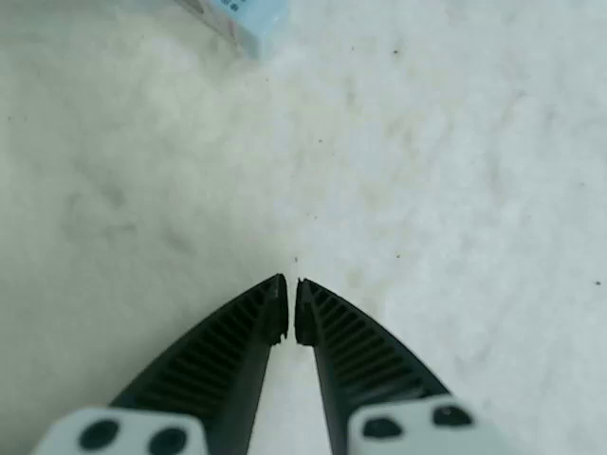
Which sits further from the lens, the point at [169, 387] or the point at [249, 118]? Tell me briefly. It would be the point at [249, 118].
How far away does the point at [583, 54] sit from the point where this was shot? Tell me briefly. 18.1 centimetres or so.
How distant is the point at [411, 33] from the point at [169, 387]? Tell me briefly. Best guess: 15.4 centimetres.
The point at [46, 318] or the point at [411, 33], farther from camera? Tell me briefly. The point at [411, 33] lies farther out.
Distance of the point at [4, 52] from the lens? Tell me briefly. Roughly 14.9 centimetres.
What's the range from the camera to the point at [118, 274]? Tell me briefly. The point at [118, 274] sits about 14.8 centimetres away.
